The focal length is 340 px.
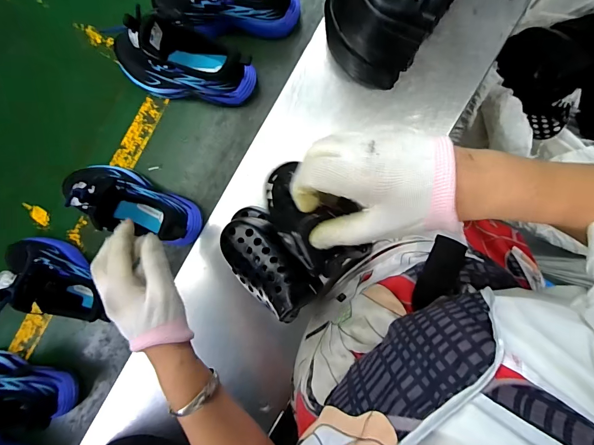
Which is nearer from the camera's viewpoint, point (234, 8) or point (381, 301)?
point (381, 301)

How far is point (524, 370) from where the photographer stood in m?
0.186

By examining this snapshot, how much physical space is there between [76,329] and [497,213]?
2.048 feet

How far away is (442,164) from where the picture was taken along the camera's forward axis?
21.6cm

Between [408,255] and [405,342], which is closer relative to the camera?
[405,342]

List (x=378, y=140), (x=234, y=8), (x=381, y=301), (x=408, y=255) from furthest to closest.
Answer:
(x=234, y=8)
(x=408, y=255)
(x=381, y=301)
(x=378, y=140)

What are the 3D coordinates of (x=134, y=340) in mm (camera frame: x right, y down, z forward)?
(-155, 113, 319)

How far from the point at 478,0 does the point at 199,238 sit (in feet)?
1.712

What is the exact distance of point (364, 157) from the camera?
8.35 inches

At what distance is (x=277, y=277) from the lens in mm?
358

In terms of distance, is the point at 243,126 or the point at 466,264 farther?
the point at 243,126

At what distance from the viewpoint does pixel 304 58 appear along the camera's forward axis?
0.493 metres

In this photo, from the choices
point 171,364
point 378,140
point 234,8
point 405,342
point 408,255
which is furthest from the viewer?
point 234,8

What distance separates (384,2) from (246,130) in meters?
0.250

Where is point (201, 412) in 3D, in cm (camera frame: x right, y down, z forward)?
(-9.8, 19.6, 34.9)

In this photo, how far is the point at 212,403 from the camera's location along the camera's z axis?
1.171 feet

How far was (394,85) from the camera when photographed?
1.579 ft

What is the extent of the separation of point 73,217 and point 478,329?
595 millimetres

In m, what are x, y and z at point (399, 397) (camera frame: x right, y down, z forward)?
(0.067, 0.115, 0.226)

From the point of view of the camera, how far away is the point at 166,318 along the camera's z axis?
1.062ft

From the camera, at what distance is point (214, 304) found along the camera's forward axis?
0.507 metres

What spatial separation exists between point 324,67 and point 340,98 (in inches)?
1.94

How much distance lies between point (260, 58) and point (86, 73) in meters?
0.294
